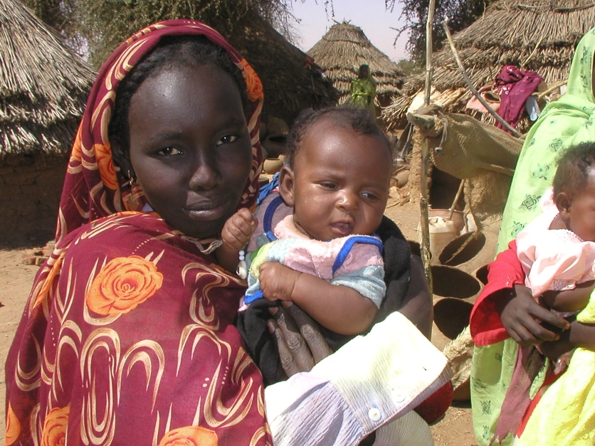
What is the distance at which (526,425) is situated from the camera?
6.25ft

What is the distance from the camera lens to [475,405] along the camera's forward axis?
2697 millimetres

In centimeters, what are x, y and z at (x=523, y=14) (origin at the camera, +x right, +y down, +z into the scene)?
(422, -389, 1011)

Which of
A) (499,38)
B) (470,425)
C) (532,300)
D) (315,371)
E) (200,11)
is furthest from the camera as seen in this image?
(200,11)

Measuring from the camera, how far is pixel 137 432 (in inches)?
41.3

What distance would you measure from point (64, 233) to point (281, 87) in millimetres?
13571

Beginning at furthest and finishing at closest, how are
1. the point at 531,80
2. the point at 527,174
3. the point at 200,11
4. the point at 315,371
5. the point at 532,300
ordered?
the point at 200,11, the point at 531,80, the point at 527,174, the point at 532,300, the point at 315,371

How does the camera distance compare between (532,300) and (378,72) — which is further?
(378,72)

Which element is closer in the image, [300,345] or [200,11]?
[300,345]

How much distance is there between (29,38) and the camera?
813 cm

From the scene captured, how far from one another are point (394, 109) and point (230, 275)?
34.4 ft

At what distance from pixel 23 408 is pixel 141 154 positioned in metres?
0.75

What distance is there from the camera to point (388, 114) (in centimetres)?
1145

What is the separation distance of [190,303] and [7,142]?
25.3 ft

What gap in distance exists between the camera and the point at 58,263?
1.42 m

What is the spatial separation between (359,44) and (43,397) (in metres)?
20.7

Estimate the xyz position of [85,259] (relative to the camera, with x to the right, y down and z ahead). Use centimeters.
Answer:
(-49, 8, 126)

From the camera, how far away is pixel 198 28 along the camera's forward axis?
1.48 metres

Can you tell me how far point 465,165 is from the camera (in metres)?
3.78

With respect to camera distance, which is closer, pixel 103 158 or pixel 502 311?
pixel 103 158

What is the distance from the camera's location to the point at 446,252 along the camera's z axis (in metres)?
5.44

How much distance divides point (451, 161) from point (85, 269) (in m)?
2.93

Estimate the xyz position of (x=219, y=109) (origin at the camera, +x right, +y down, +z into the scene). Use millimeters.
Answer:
(-192, -281, 1341)
